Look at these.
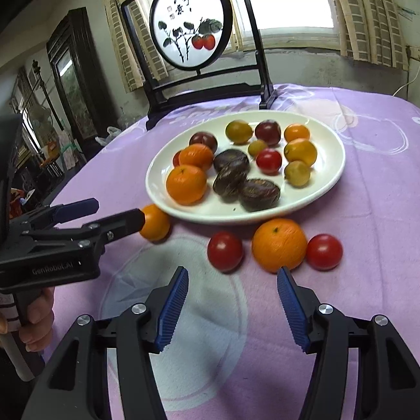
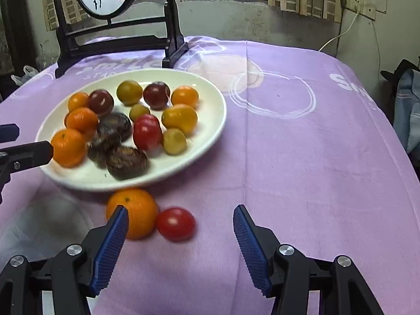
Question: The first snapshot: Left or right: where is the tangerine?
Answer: right

